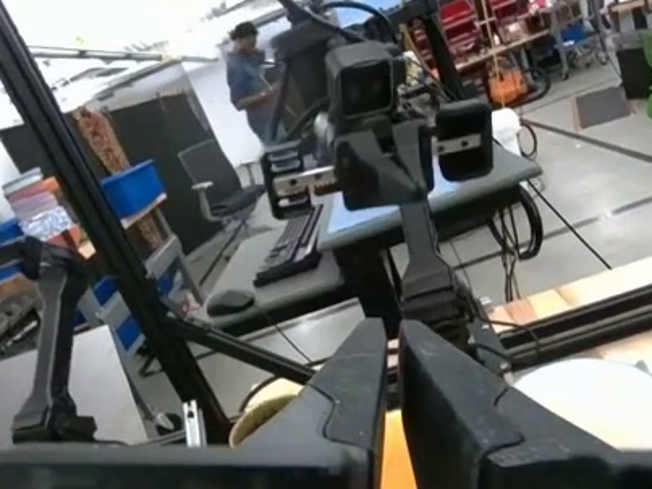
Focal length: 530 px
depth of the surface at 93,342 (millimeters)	2219
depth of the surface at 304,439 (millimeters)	60
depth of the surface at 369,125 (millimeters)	401
